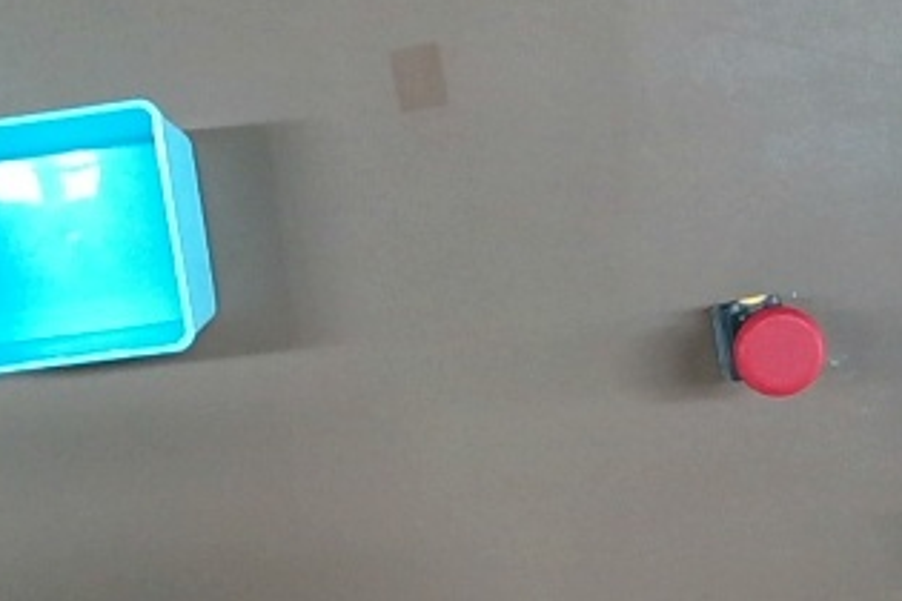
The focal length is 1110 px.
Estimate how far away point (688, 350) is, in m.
0.550
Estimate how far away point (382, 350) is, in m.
0.552
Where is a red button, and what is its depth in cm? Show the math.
Position in the image: (780, 347)
Edges: (734, 352), (826, 352)
Apparent size = 826 − 734 = 92 px
True size ≈ 3.9 cm
Distance from the camera = focal length × true size ÷ apparent size = 1110 × 3.9 ÷ 92 = 47.1 cm
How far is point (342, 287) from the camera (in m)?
0.548
